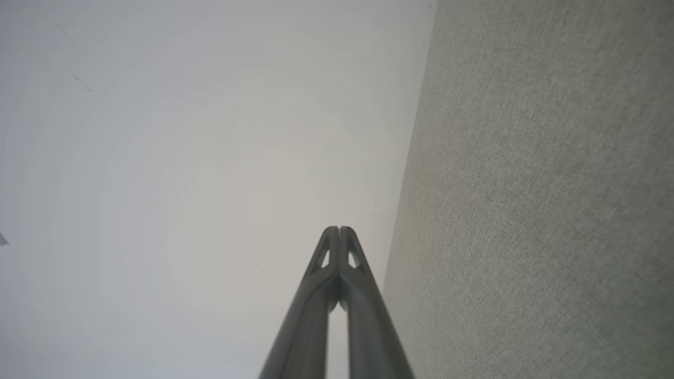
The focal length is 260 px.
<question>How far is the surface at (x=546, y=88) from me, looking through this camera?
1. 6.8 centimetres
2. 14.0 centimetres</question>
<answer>2</answer>
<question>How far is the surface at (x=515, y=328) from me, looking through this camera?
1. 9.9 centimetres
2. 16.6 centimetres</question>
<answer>2</answer>
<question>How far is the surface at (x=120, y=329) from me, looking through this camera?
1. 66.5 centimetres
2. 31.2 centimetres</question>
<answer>1</answer>
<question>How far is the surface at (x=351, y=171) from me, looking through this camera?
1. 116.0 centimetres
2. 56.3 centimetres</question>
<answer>2</answer>
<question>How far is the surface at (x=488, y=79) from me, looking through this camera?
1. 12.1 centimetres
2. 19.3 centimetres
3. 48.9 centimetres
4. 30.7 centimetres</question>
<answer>2</answer>
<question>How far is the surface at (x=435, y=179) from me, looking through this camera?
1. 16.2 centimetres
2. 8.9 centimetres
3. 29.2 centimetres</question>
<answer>3</answer>
